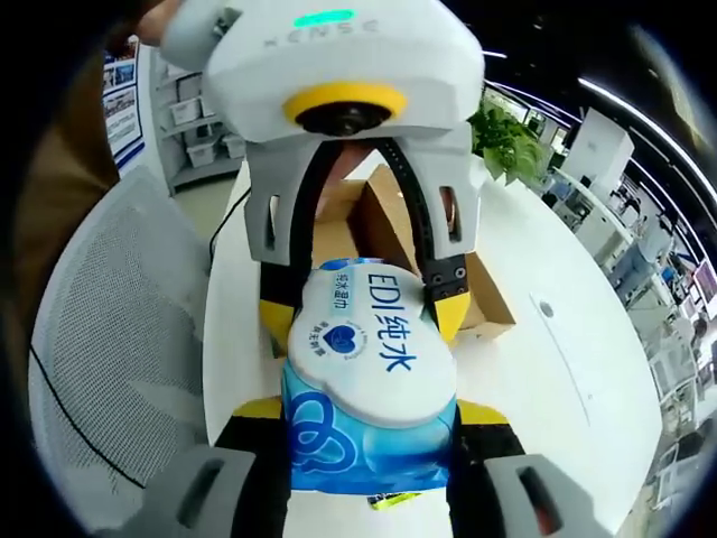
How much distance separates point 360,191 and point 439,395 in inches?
14.82

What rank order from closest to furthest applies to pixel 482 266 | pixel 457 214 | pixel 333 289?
pixel 457 214 → pixel 333 289 → pixel 482 266

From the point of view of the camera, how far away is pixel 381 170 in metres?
0.37

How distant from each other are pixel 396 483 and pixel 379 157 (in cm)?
79.3

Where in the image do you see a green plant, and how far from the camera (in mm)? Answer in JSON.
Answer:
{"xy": [510, 140], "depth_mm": 442}

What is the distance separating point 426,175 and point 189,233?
1.261 feet

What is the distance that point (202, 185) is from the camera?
177.4 centimetres

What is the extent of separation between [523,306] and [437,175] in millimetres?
407

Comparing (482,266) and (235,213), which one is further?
(235,213)

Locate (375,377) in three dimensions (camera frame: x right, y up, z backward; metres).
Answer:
(0.002, -0.033, -0.085)

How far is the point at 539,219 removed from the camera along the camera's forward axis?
2.199 ft

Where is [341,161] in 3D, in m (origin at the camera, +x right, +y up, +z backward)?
(-0.014, 0.064, -0.106)

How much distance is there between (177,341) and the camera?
21.1 cm

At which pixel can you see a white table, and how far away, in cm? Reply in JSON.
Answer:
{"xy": [549, 392], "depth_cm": 27.7}

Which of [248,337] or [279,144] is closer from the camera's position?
[279,144]

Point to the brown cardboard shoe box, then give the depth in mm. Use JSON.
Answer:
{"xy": [484, 297], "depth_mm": 332}

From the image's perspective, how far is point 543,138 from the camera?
3.55 meters

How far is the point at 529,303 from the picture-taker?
39.1 centimetres

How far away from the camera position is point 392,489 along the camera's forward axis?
69 mm

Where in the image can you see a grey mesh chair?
(101, 336)

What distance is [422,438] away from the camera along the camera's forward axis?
74 millimetres
